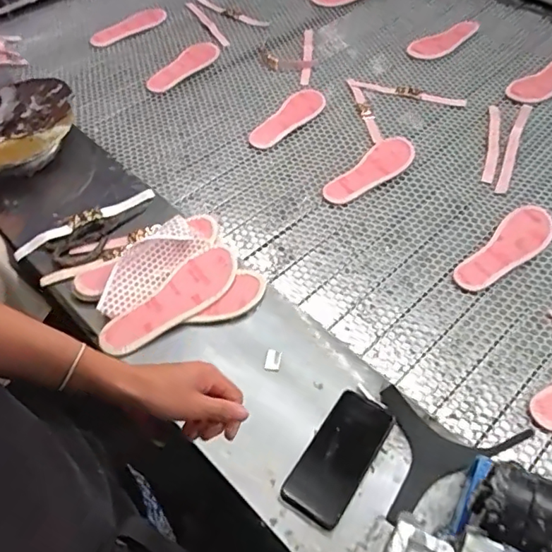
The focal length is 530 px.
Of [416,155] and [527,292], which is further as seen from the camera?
[416,155]

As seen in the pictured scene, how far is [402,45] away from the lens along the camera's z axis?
127.7 cm

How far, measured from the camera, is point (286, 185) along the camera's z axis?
1.017m

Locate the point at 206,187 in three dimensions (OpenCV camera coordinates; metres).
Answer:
(-0.134, -0.170, 1.016)

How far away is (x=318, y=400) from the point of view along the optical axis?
0.723 m

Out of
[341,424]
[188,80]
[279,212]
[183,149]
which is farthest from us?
[188,80]

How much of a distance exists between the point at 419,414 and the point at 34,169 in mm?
794

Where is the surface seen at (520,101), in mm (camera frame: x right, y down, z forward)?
(532, -380, 1151)

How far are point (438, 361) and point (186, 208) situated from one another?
515mm

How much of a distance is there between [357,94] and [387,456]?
0.808 m

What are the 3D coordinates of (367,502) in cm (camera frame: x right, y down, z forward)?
(11.0, 27.4, 63.9)

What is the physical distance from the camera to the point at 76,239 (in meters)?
0.898

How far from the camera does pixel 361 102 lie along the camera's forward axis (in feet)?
3.819

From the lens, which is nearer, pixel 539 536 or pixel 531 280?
pixel 539 536

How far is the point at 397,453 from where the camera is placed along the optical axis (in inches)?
26.52

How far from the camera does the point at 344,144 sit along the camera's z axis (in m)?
1.079

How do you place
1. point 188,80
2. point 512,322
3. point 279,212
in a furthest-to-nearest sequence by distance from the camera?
point 188,80 → point 279,212 → point 512,322

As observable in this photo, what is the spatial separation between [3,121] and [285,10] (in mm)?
813

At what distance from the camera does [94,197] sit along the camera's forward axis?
97.0cm

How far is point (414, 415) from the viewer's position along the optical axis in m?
0.694

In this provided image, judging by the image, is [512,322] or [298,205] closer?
[512,322]

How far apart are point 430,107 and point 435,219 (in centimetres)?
32.3

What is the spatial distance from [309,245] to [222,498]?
0.434m
